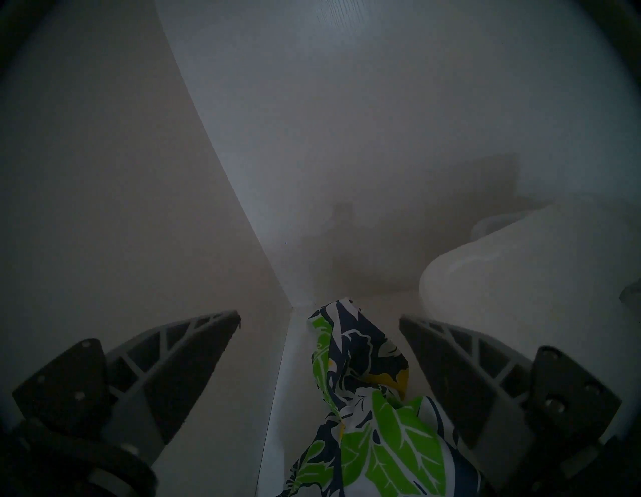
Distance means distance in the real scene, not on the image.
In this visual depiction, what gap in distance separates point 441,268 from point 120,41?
42.5 centimetres

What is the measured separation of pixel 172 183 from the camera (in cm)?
27.8

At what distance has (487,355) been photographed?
6.9 centimetres

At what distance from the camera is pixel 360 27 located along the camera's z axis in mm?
276

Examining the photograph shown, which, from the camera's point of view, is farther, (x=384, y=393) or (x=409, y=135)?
(x=409, y=135)

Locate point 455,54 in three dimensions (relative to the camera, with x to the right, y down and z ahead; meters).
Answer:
(0.187, -0.264, 0.282)

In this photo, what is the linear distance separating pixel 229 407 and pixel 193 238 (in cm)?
23.0

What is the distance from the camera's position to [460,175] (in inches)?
15.06

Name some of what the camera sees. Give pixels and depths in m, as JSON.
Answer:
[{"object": "clothing", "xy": [360, 375], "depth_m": 0.299}]

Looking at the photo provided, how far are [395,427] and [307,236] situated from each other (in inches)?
13.83

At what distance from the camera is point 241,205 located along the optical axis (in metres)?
0.44

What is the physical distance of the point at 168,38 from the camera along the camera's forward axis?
0.28m

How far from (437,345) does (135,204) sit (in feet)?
0.90

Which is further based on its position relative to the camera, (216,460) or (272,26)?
(272,26)

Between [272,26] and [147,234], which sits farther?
[272,26]

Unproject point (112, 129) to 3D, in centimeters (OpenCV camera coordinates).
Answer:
(-20.1, -11.4, 19.9)

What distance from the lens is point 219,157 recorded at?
15.33 inches

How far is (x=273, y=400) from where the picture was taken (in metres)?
0.41
